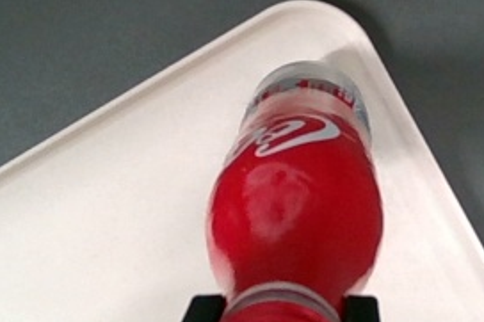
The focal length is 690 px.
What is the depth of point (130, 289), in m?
0.349
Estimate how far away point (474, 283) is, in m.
0.322
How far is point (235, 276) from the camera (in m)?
0.161
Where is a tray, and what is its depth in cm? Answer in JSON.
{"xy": [47, 278], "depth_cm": 35.5}
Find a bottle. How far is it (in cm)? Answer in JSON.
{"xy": [296, 198], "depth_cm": 17.5}
